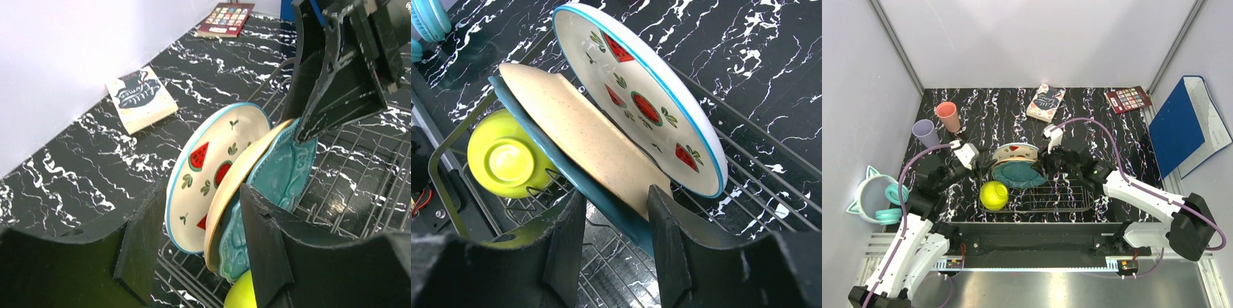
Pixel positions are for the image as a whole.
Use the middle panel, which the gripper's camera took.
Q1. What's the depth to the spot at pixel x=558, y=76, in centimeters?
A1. 17.9 centimeters

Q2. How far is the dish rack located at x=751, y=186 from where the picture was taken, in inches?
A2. 11.3 inches

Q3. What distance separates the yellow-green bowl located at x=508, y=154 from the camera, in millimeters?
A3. 256 millimeters

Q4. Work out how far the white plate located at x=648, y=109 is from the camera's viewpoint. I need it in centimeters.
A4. 22.4 centimeters

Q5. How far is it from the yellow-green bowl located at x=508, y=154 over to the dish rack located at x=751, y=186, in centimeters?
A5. 27.0 centimeters

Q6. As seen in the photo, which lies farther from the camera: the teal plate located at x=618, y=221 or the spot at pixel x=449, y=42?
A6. The spot at pixel x=449, y=42

